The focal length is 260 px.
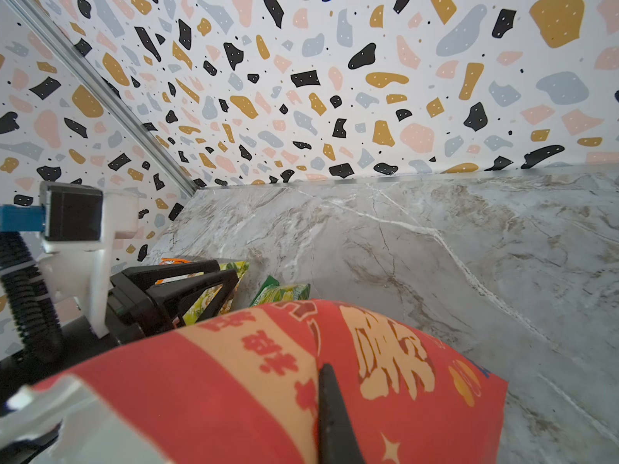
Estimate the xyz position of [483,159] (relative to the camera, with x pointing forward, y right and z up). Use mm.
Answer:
(442, 304, 118)

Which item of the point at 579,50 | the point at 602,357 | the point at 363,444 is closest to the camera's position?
the point at 363,444

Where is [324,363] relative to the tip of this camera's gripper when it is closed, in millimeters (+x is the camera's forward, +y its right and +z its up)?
(-10, 3, 10)

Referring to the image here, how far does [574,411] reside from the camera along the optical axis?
0.752 ft

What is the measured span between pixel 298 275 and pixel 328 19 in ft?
1.231

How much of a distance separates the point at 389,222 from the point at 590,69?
30.5 centimetres

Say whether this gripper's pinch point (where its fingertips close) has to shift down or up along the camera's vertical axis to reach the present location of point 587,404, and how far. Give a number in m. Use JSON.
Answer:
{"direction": "down", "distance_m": 0.097}

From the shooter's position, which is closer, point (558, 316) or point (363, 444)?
point (363, 444)

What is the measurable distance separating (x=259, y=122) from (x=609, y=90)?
0.554 m

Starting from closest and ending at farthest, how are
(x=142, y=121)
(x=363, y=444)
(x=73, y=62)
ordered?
(x=363, y=444) → (x=73, y=62) → (x=142, y=121)

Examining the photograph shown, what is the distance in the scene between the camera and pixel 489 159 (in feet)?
1.435

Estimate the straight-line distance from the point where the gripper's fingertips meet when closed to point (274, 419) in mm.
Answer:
34

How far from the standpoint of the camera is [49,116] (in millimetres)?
593

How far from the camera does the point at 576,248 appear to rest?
1.001 feet

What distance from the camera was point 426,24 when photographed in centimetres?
34.0

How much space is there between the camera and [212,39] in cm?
47.1

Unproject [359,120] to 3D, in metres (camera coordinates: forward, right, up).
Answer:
(0.481, 0.093, 0.195)

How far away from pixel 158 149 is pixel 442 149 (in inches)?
29.27

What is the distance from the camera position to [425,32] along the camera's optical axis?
34.8 centimetres

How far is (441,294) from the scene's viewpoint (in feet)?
1.110

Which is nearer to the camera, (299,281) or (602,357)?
(602,357)

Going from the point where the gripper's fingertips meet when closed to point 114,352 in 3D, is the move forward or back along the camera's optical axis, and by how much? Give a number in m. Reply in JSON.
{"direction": "back", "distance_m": 0.028}

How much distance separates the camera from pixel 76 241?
0.169 meters

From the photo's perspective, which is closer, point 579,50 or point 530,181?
point 579,50

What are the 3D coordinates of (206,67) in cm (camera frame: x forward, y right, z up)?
(51.8, -20.3, 30.4)

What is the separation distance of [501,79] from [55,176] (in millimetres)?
881

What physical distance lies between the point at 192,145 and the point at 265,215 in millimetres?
301
